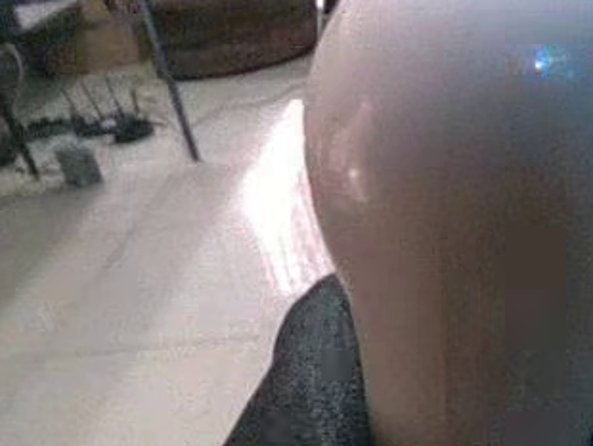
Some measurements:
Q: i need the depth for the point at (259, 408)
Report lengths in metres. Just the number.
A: 0.072
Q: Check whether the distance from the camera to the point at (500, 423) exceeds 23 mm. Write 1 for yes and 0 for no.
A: 1
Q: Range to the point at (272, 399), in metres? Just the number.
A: 0.071
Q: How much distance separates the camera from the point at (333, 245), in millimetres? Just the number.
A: 58
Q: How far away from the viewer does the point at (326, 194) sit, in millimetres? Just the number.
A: 60
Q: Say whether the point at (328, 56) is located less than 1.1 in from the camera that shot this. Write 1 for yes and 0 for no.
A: 0
